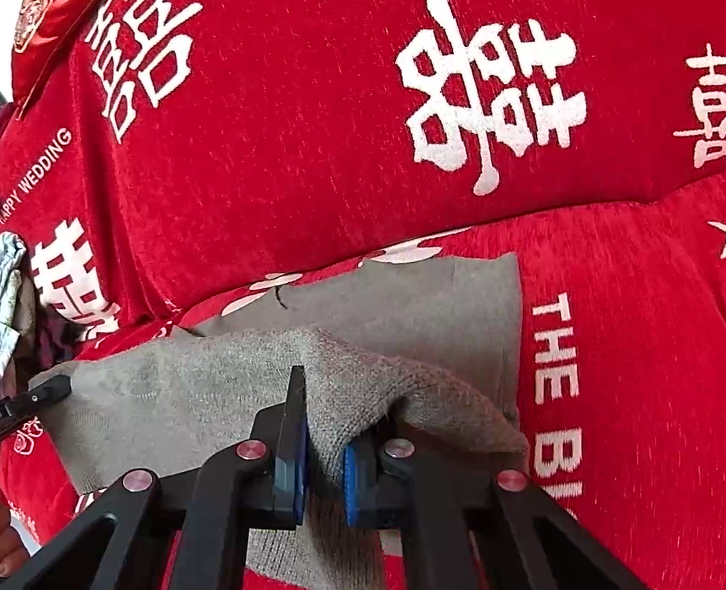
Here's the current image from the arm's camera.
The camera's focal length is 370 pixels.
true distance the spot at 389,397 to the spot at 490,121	302 millimeters
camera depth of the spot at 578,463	188 millimeters
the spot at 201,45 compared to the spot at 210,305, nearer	the spot at 201,45
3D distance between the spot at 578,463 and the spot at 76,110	761 millimeters
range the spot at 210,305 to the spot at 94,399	354 millimeters
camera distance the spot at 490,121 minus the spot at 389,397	205 millimeters
